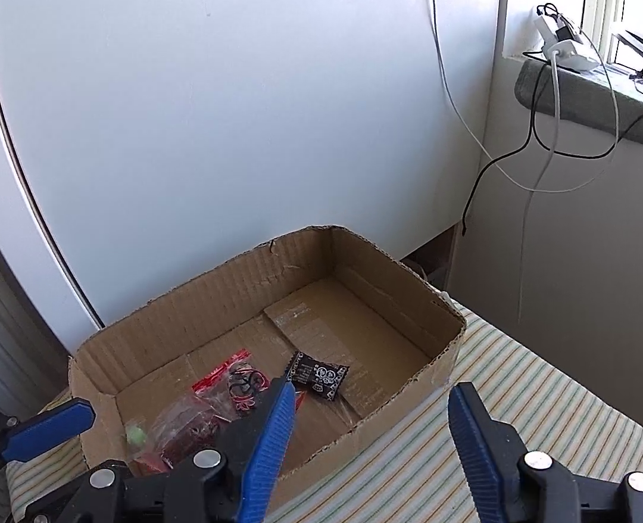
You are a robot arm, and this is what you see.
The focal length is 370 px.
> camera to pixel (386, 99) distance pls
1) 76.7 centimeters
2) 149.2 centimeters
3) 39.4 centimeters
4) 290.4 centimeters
3)
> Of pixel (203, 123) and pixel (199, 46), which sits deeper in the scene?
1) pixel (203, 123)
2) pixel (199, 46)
1)
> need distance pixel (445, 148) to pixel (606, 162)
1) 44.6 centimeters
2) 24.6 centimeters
2)
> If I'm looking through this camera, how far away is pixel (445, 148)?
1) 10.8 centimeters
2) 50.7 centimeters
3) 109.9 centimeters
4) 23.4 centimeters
2)
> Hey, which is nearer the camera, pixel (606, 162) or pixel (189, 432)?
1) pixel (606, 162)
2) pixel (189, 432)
2)
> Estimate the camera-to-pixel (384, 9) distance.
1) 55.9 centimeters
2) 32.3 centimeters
2)
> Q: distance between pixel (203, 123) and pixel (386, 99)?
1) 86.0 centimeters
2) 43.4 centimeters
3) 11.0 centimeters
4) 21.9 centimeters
4)
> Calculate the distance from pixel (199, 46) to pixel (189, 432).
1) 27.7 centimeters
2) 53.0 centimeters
1)
